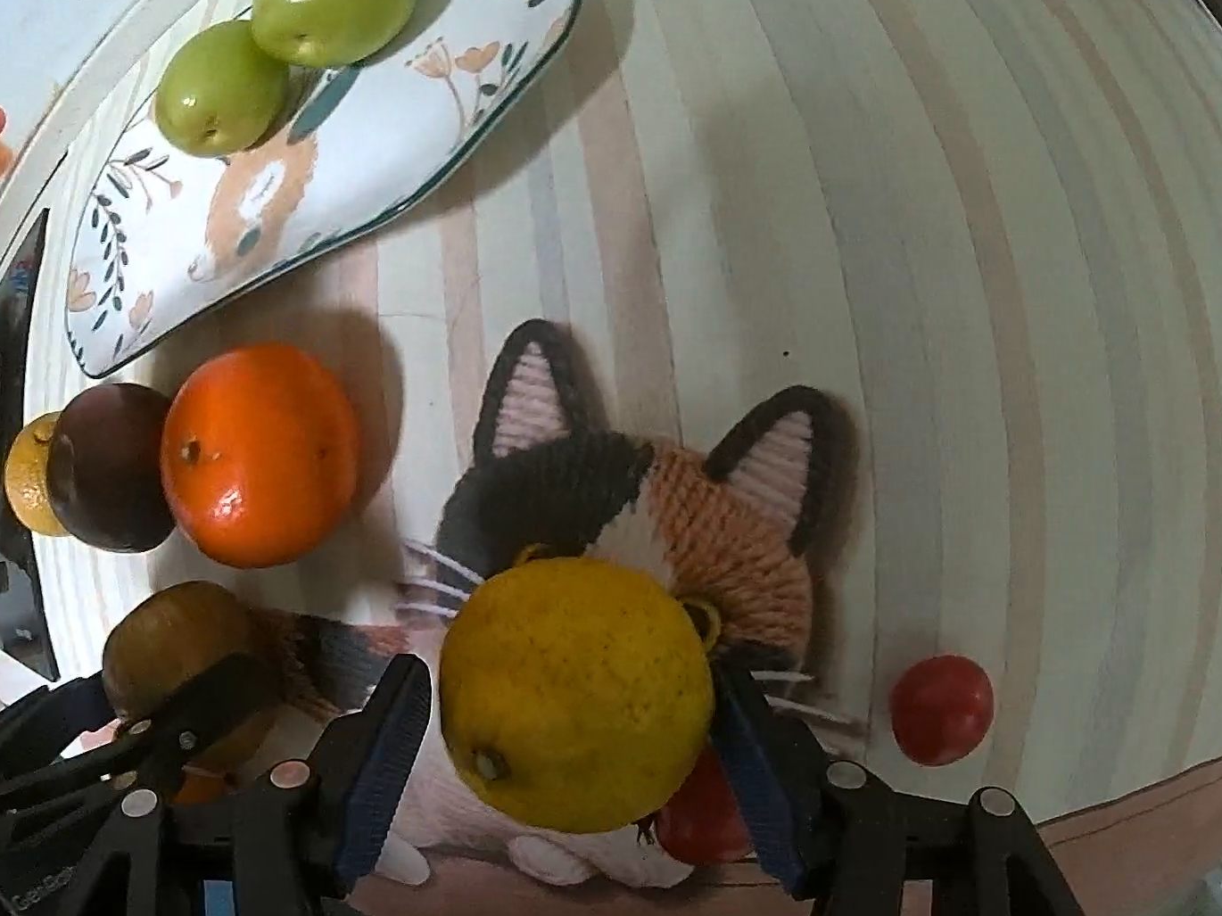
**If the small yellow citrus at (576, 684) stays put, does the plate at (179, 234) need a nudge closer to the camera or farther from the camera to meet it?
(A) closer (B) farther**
(A)

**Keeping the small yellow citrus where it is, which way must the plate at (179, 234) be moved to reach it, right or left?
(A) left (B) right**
(B)

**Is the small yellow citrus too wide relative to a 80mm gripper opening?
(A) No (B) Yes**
(A)

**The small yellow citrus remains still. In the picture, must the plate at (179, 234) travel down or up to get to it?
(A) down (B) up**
(A)

